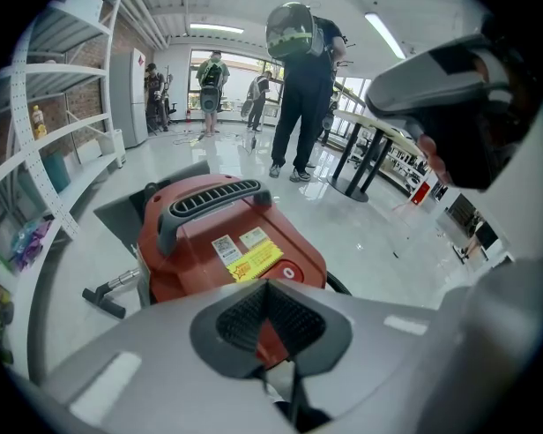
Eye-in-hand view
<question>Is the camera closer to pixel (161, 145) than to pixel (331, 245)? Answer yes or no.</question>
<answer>no</answer>
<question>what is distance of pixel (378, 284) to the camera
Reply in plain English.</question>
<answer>Estimated at 60.1 cm.</answer>
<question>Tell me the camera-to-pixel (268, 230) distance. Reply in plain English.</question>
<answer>Close to 16.3 cm.</answer>
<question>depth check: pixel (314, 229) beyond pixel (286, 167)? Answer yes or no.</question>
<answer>no</answer>
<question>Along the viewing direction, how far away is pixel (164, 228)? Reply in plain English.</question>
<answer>About 11.4 cm from the camera.</answer>
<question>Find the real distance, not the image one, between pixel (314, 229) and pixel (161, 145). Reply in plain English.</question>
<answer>Approximately 228.8 cm.</answer>
